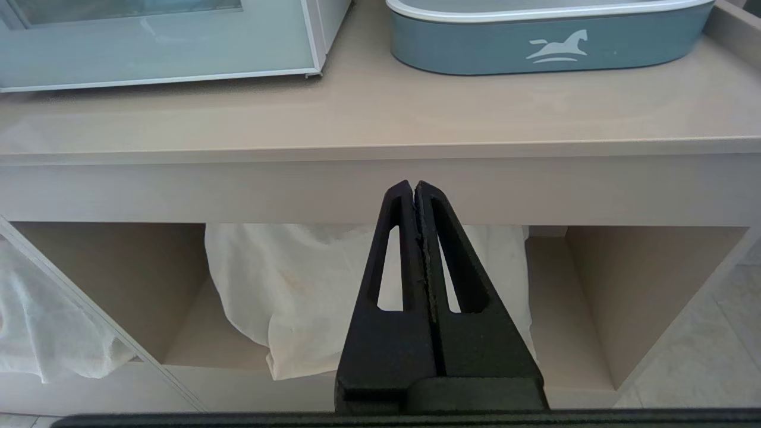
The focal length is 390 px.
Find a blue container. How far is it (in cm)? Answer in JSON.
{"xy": [458, 36], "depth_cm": 37.4}
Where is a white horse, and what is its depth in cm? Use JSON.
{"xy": [553, 48], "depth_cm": 37.1}
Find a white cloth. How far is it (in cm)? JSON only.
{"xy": [286, 268], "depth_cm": 61.8}
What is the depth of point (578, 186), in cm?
33.8
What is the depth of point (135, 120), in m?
0.390
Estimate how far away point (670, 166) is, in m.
0.315
